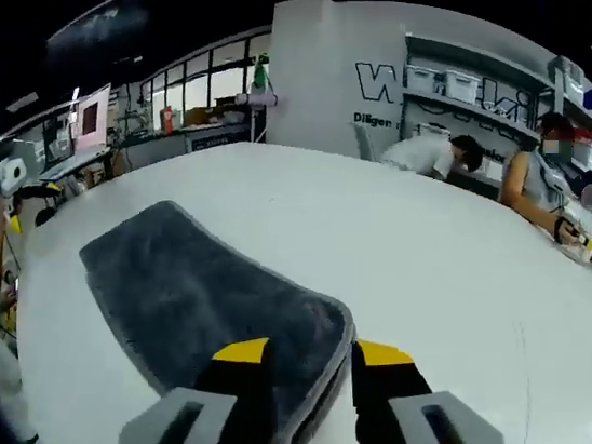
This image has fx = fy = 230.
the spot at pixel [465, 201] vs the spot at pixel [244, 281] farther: The spot at pixel [465, 201]
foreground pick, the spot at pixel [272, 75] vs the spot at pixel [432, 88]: The spot at pixel [432, 88]
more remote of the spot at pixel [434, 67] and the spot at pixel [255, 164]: The spot at pixel [434, 67]
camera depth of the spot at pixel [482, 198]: 66 cm
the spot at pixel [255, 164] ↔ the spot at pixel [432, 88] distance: 171 cm
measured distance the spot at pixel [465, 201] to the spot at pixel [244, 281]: 72 cm
